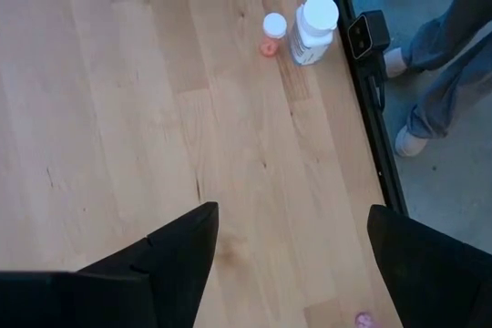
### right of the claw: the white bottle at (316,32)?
yep

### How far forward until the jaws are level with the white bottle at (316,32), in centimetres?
26.5 cm

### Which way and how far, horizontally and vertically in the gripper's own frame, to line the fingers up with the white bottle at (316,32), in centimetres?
right 4.4 cm, up 8.5 cm

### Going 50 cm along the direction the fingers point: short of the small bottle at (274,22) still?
nope

